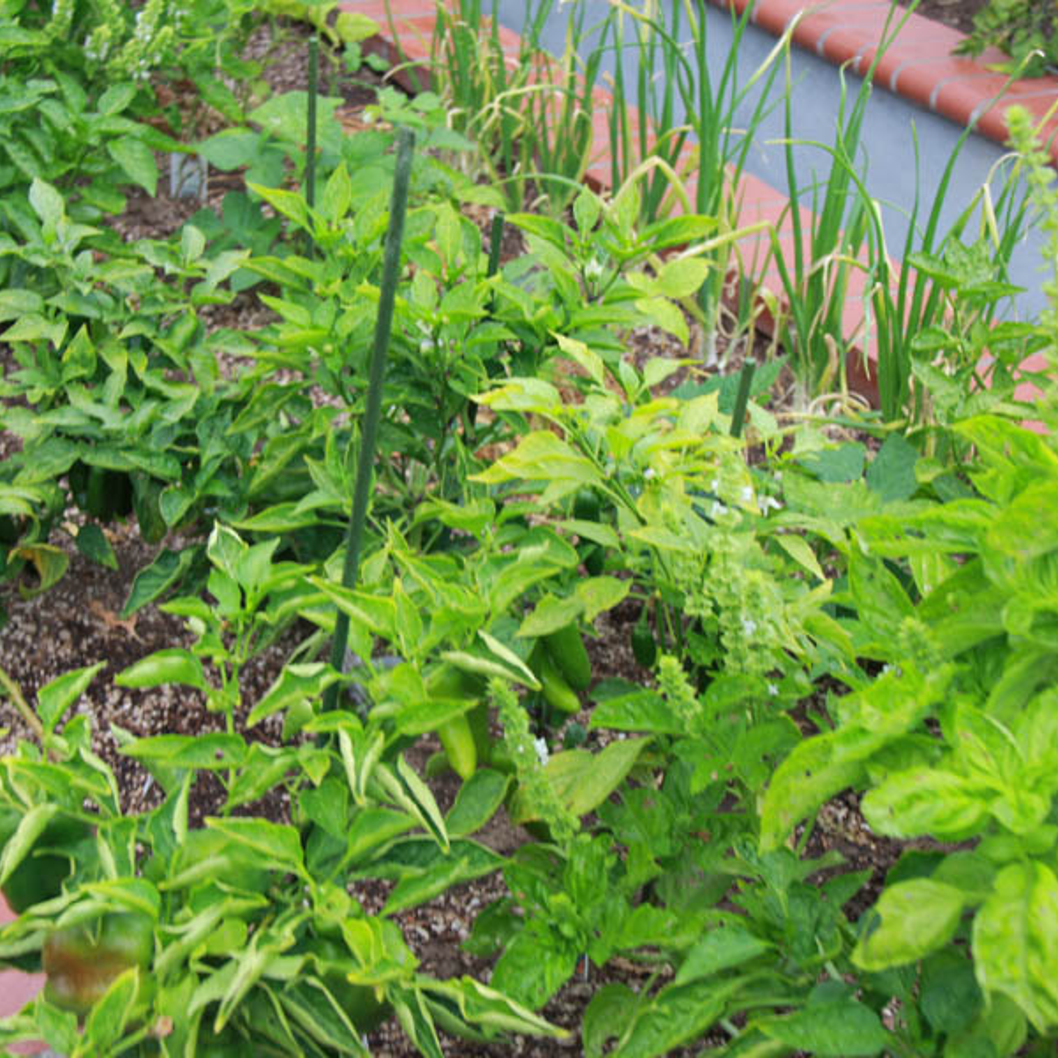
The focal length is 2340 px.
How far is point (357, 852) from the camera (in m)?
1.793
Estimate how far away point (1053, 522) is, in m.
1.543
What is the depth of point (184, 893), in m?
1.824
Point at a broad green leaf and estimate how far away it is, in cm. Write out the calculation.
Location: (1028, 944)
Edges: (1014, 864), (1043, 1030)
Size in the image = √((1043 − 1014)² + (1030 − 864)²) = 169 px
True size ≈ 10.4 cm
Distance = focal length × true size / size in the image = 2340 × 10.4 / 169 = 144.0 cm
